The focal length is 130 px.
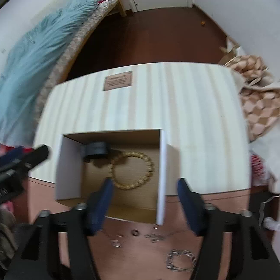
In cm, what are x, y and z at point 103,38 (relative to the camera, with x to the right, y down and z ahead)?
(-45.3, -123.3, 121.6)

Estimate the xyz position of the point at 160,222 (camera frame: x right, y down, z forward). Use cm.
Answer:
(2.3, 9.6, 13.3)

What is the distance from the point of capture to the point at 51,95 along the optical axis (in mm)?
379

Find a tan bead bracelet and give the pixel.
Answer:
(133, 170)

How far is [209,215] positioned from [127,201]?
0.178 meters

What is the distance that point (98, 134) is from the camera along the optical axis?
198mm

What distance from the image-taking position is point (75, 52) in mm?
547

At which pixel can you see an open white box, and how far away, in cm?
[163, 172], 15.0 cm

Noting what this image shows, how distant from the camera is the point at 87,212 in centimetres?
7.0

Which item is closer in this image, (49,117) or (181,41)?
(49,117)

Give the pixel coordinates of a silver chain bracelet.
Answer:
(181, 259)

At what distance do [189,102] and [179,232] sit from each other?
0.791ft

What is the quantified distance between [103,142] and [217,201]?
0.211m

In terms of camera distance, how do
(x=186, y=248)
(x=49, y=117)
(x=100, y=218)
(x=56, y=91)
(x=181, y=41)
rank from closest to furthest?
1. (x=100, y=218)
2. (x=186, y=248)
3. (x=49, y=117)
4. (x=56, y=91)
5. (x=181, y=41)

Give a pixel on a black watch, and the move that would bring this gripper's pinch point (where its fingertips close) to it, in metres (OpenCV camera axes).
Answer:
(95, 150), offset (-0.076, -0.028, 0.073)

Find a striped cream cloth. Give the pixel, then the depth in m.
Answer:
(145, 97), 0.268 m

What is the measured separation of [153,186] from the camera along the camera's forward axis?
21.3cm

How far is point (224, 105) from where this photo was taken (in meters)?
0.221

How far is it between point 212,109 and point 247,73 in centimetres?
46.5

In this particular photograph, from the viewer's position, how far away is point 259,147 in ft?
1.328

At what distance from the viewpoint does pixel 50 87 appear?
0.449 metres

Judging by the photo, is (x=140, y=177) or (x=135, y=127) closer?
(x=140, y=177)
